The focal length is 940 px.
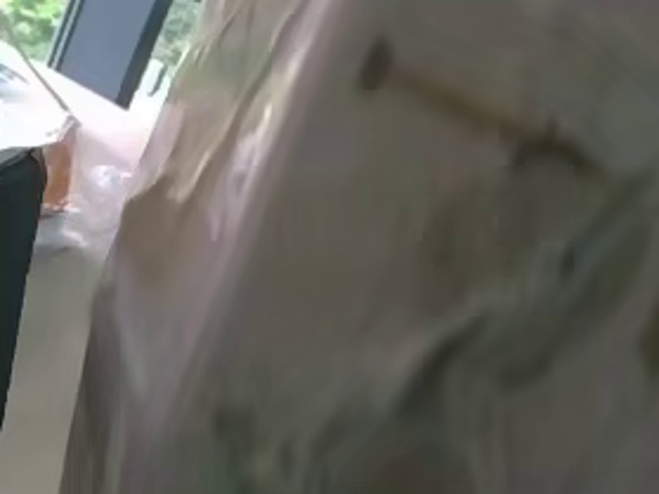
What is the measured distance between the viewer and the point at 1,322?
0.284 feet

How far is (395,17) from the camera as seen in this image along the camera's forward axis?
5.8 cm

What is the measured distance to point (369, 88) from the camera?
6.0cm

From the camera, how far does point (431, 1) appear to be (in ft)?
0.189

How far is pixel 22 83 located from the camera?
0.458 meters
